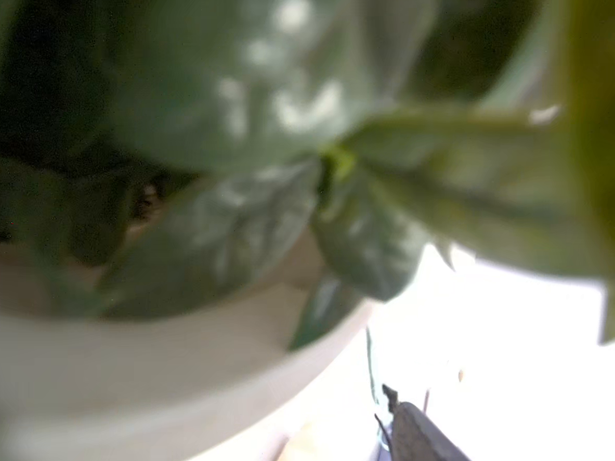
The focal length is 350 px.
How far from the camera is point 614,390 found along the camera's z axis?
0.755 metres

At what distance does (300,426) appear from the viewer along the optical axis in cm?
31.0

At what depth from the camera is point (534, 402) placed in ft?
2.626

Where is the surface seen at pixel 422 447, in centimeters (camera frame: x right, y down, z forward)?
(2.5, 4.5, 8.4)

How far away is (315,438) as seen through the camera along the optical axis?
1.059ft

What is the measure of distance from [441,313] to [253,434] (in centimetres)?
49.7

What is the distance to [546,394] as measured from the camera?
0.797 meters

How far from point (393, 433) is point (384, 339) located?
370 millimetres

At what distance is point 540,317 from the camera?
0.839 meters

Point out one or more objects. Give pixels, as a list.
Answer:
- white pot [146, 375]
- leafy plant [254, 78]

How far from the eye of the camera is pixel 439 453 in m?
0.079

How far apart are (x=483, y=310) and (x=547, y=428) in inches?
9.20

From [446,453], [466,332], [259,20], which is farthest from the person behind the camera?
[466,332]

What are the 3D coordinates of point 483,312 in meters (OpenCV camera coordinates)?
(0.401, 0.178, 0.889)

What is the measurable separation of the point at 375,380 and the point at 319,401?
11.5 cm

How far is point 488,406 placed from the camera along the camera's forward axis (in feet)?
2.732

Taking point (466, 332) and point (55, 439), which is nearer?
point (55, 439)
